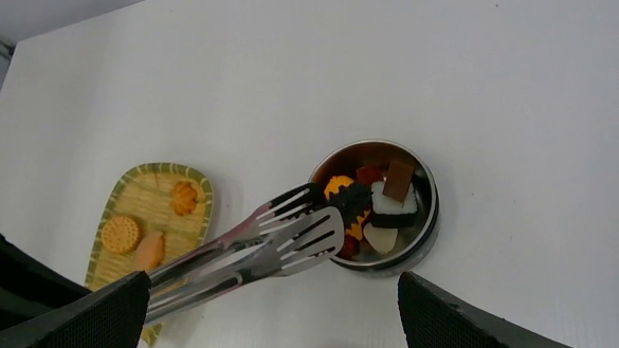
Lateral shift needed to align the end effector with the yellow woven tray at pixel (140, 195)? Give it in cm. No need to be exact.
left: 18
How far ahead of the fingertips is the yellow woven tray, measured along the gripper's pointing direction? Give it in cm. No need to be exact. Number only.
29
